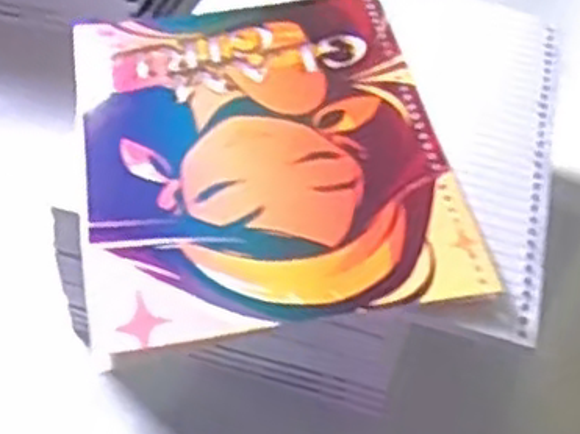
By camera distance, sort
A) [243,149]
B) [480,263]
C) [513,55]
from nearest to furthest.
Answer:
[480,263] → [243,149] → [513,55]

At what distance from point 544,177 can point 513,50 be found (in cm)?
8.2

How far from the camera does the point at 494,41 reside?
0.46 meters

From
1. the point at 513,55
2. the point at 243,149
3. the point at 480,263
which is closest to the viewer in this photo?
the point at 480,263

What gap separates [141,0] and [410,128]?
0.793ft

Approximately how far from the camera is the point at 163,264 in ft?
1.19

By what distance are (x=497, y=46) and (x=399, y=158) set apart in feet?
0.32

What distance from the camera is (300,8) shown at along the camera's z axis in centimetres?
47.3

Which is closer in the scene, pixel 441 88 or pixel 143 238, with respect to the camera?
pixel 143 238

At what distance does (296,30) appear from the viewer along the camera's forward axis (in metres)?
0.46

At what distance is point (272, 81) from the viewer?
43.5 cm

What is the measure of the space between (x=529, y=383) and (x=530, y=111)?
0.12 metres

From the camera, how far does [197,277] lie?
1.179ft

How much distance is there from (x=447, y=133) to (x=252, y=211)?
0.09 meters

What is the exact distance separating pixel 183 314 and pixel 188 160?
0.261ft

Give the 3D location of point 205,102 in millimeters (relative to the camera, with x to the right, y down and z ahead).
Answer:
(-37, -50, 427)

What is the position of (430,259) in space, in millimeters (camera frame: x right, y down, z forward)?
(52, 16, 359)

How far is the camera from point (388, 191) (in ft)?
1.26

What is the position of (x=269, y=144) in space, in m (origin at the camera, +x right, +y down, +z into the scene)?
(-0.008, -0.030, 0.407)

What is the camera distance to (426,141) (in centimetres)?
40.5

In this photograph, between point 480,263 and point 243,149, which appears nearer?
point 480,263

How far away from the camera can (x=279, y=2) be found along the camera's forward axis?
18.92 inches

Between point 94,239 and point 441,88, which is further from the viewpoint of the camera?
point 441,88
